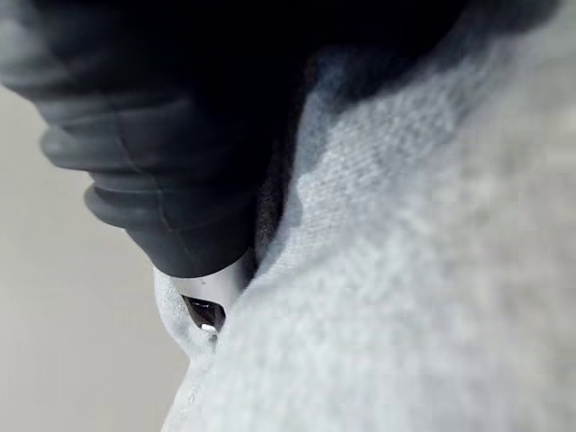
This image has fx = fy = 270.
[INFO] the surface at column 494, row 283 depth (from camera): 4 centimeters
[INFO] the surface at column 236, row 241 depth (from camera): 7 centimeters
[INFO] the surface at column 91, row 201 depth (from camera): 7 centimeters
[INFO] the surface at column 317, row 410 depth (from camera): 4 centimeters
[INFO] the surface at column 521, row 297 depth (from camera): 3 centimeters
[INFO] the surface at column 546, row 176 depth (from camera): 3 centimeters
